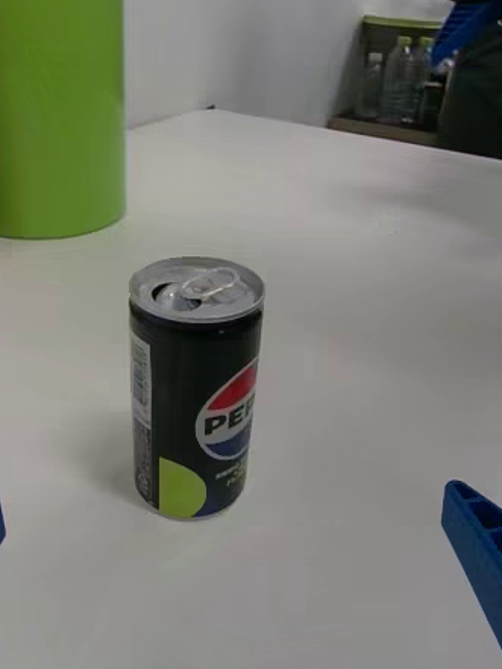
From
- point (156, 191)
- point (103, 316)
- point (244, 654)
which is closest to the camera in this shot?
point (244, 654)

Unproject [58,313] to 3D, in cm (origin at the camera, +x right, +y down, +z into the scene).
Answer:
(-13.1, -1.5, 40.1)

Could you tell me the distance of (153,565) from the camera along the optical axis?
0.780 ft

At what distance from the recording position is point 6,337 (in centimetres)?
37.1

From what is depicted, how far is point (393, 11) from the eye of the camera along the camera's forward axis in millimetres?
1633

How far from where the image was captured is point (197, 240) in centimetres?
52.7

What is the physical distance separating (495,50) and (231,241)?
0.79 meters

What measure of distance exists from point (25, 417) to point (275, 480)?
5.34 inches

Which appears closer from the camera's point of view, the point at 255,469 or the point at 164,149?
the point at 255,469

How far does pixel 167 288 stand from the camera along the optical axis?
0.23m

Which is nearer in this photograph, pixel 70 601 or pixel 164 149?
pixel 70 601

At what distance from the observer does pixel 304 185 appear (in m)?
0.68

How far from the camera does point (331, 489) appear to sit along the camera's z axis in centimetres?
28.0

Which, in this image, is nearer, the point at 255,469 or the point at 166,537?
the point at 166,537

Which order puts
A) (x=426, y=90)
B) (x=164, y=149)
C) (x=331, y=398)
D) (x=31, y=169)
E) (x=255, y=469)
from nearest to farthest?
(x=255, y=469) < (x=331, y=398) < (x=31, y=169) < (x=164, y=149) < (x=426, y=90)

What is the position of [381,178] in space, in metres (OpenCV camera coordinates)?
(0.158, -0.190, 0.730)

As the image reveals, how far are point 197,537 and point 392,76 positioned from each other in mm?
1516

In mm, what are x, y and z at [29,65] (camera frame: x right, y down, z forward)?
(-162, -196, 427)

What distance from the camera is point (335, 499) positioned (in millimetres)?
274

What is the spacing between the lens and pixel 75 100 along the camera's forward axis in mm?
456

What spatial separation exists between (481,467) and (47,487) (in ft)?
0.69

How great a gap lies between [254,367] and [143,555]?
0.294 feet

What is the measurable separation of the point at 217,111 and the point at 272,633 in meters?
0.90
